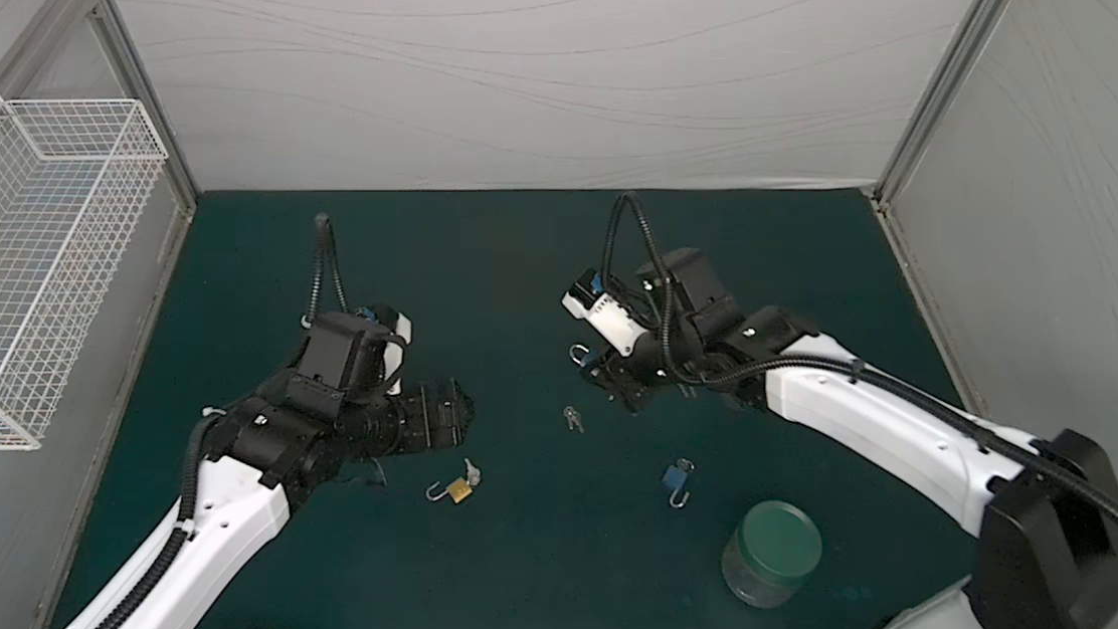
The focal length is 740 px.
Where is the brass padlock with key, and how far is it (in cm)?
(459, 490), 90.1 cm
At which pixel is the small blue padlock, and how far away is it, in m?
(676, 475), 0.923 m
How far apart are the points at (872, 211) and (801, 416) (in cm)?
79.6
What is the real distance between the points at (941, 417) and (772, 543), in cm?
31.5
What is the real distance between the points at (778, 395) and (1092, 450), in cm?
19.6
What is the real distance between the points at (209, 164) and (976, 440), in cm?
112.2
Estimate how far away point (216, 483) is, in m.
0.508
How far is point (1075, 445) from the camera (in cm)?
46.7
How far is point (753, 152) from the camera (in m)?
1.222
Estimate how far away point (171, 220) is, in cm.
123.0
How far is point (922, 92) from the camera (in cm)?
113.2
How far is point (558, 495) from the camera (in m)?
0.906
